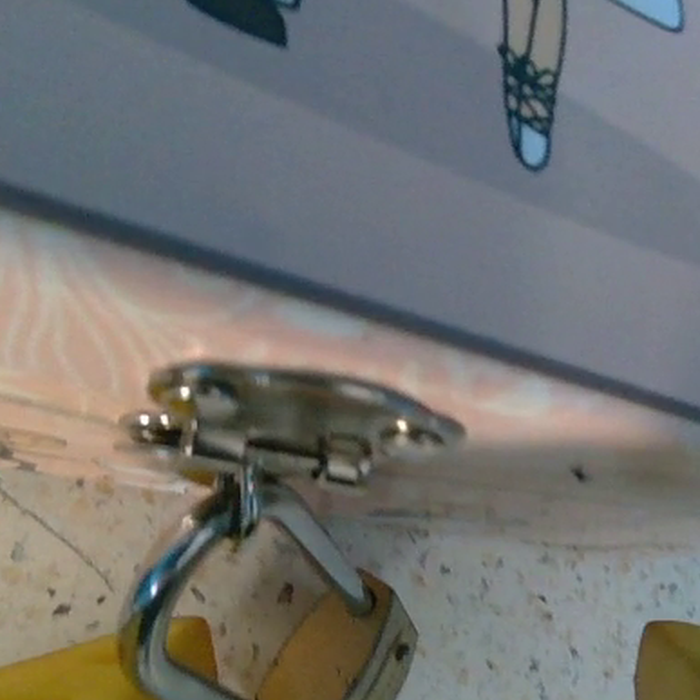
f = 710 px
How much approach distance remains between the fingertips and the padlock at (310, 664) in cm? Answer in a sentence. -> Looking down the gripper's axis, the fingertips are behind the padlock at (310, 664) by 0.6 cm.
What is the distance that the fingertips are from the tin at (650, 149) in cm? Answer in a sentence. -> The separation between the fingertips and the tin at (650, 149) measures 6.7 cm.
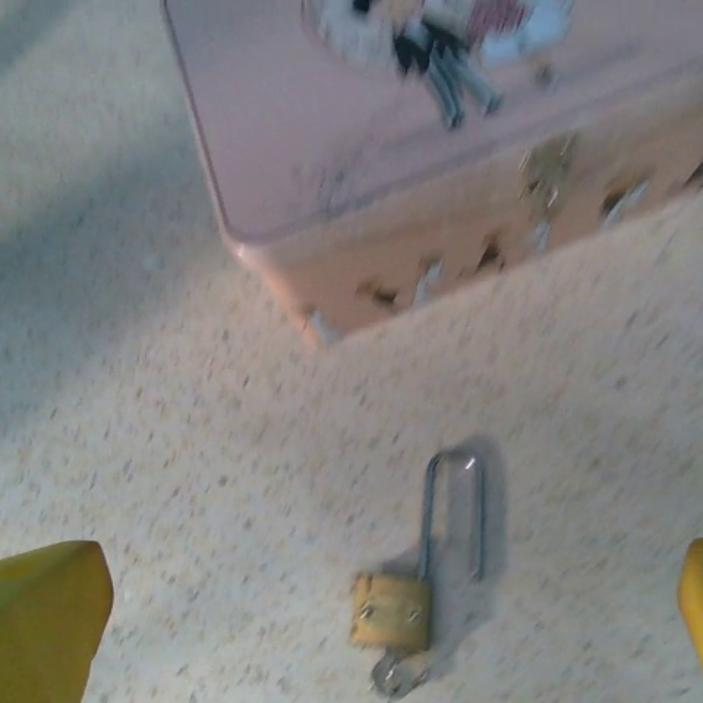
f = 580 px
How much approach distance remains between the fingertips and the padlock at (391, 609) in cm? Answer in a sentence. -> Looking down the gripper's axis, the fingertips are behind the padlock at (391, 609) by 8.5 cm.
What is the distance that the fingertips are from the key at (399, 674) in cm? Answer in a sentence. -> The separation between the fingertips and the key at (399, 674) measures 15.1 cm.
